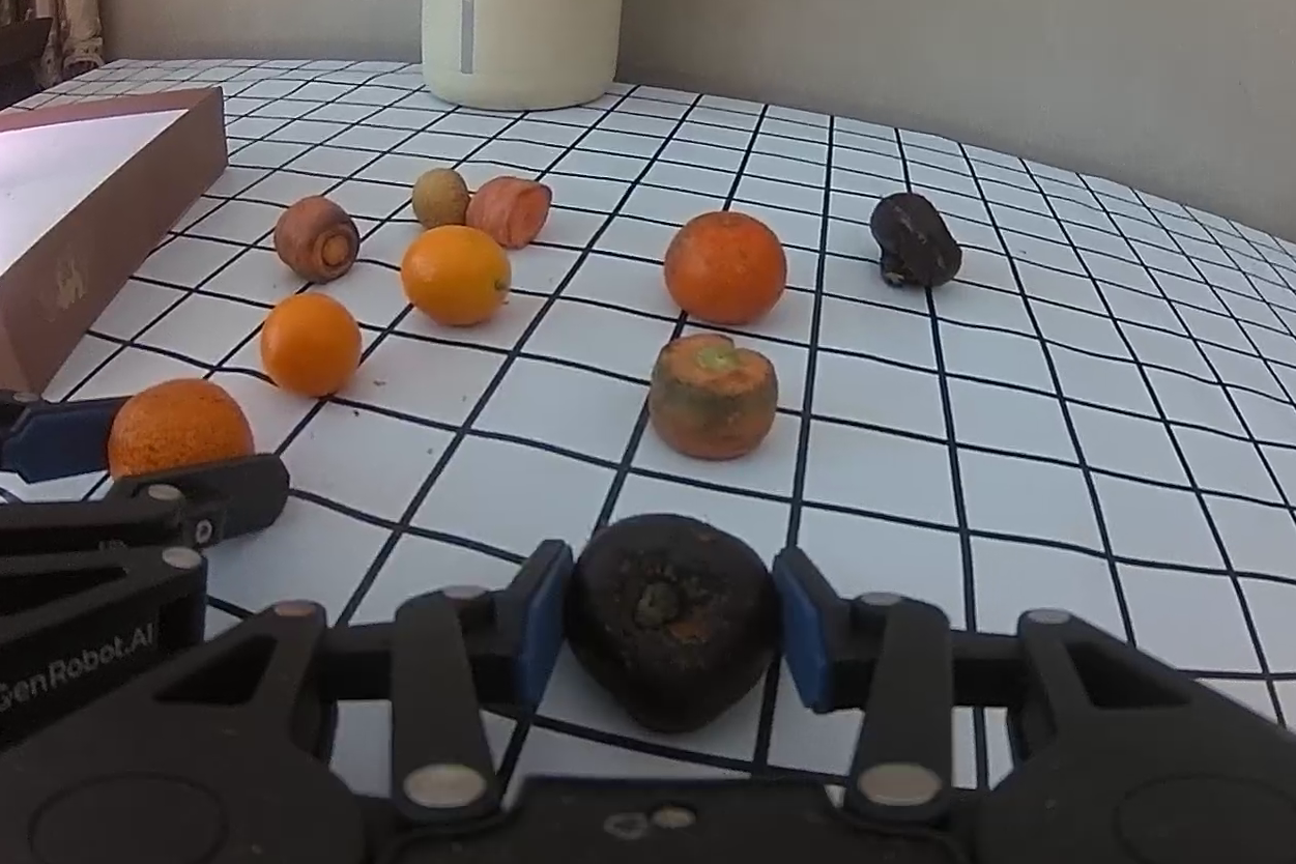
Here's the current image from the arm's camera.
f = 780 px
1. Is the dark wrinkled fruit near (673, 616) too wide to go between the gripper's fingers at their full opening of 5 centimetres? (Y/N)
N.
2. Compared to the box near (58, 223), does the orange near (455, 270) lie to the left or the right in this wrist-camera image?
Right.
3. So to get the dark wrinkled fruit near (673, 616) to the box near (58, 223), are we moving it closer to the camera or farther from the camera?
Farther.
4. Answer right or left: where is the dark wrinkled fruit near (673, 616) relative to the box near (58, 223) in the photo?
Right.
